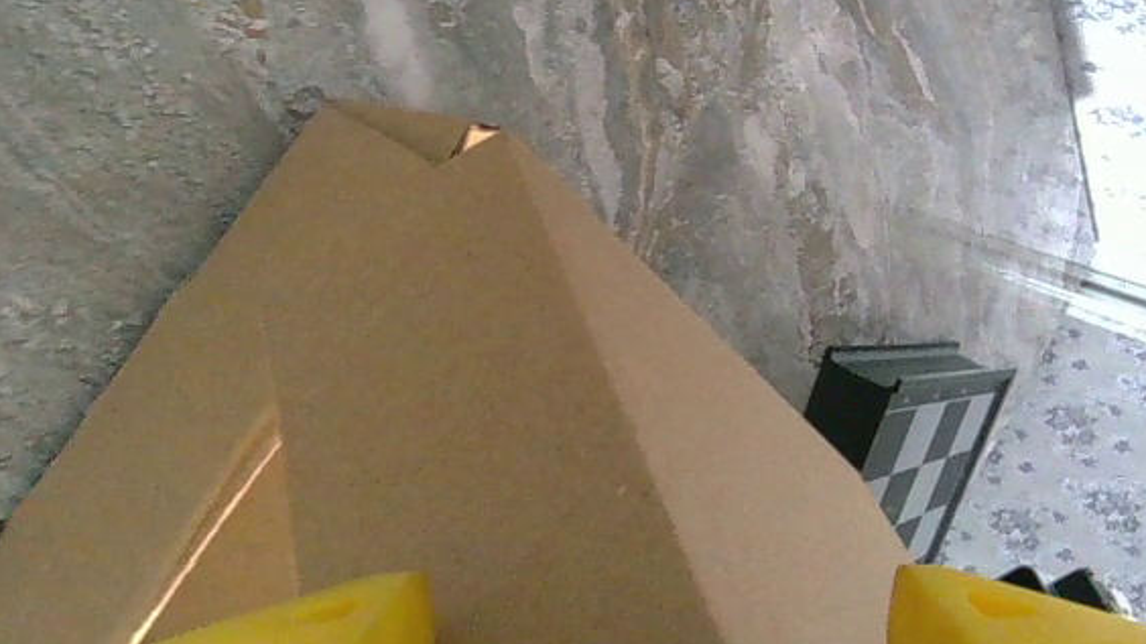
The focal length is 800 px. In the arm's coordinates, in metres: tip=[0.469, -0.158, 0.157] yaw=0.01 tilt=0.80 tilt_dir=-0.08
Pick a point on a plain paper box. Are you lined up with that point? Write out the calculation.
Plain paper box: at (419, 366)
Spot straight below the gripper: (651, 605)
Gap right in the picture ≈ 0.000 m
Gap up in the picture ≈ 0.013 m
Picture right, in the arm's axes = (cos(yaw), sin(yaw)) = (cos(0.01), sin(0.01)) = (1.000, 0.010)
Picture up, in the arm's axes = (-sin(yaw), cos(yaw)) = (-0.010, 1.000)
Move = gap right × picture right + gap up × picture up = 0.000 × (1.000, 0.010) + 0.013 × (-0.010, 1.000) = (0.000, 0.013) m
Target = tip + move = (0.469, -0.158) + (0.000, 0.013) = (0.469, -0.145) m
Length of the move = √(0.000² + 0.013²) = 0.013 m
Lined up (within 0.02 m)? 0.013 < 0.02, so yes
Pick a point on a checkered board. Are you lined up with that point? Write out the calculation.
Checkered board: at (917, 468)
Spot straight below the gripper: (651, 605)
Gap right in the picture ≈ 0.312 m
Gap up in the picture ≈ -0.226 m (as if seen from straight overhead; perspective puts the point's pixel above the landing spot)
Picture right, in the arm's axes = (cos(yaw), sin(yaw)) = (cos(0.01), sin(0.01)) = (1.000, 0.010)
Picture up, in the arm's axes = (-sin(yaw), cos(yaw)) = (-0.010, 1.000)
Move = gap right × picture right + gap up × picture up = 0.312 × (1.000, 0.010) + (-0.226) × (-0.010, 1.000) = (0.314, -0.223) m
Target = tip + move = (0.469, -0.158) + (0.314, -0.223) = (0.783, -0.381) m
Length of the move = √(0.314² + (-0.223)²) = 0.385 m
Lined up (within 0.02 m)? 0.385 ≥ 0.02, so no
